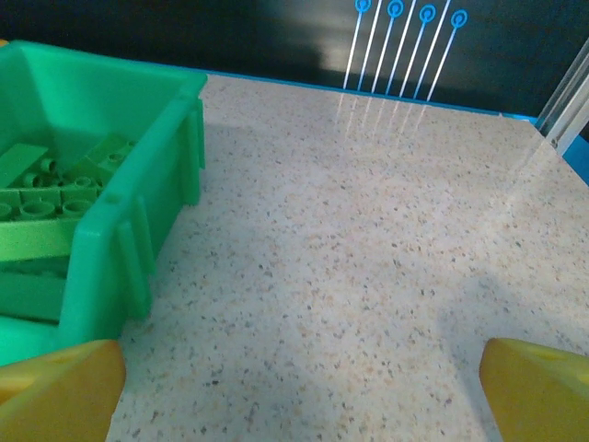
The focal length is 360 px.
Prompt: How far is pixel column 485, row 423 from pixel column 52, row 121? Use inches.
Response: Estimated: 12.2 inches.

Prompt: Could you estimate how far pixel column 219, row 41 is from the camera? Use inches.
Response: Looks like 16.7 inches.

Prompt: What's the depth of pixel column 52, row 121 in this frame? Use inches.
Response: 9.4 inches, roughly.

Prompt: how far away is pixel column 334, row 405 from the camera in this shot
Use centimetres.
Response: Its depth is about 16.5 centimetres.

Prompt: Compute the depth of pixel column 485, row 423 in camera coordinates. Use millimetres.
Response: Its depth is about 168 millimetres.

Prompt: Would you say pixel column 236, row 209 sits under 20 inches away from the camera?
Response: Yep

